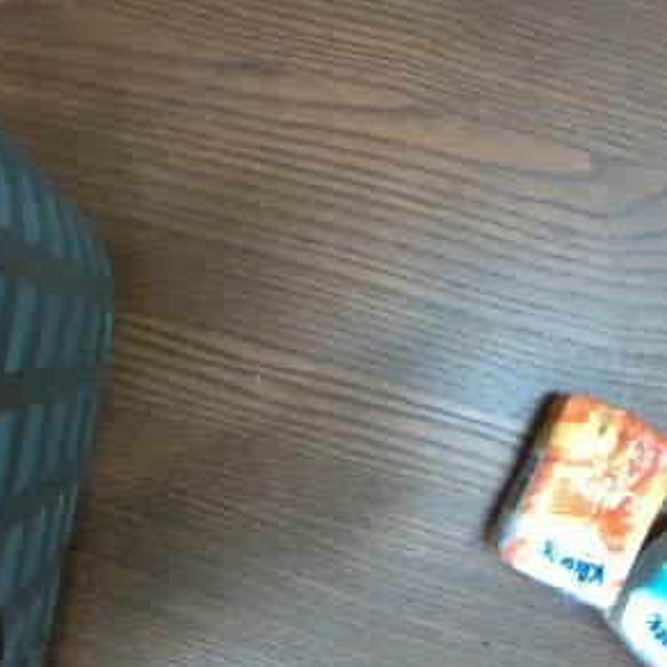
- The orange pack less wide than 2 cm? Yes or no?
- no
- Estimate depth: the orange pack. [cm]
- Approximately 30.3 cm.
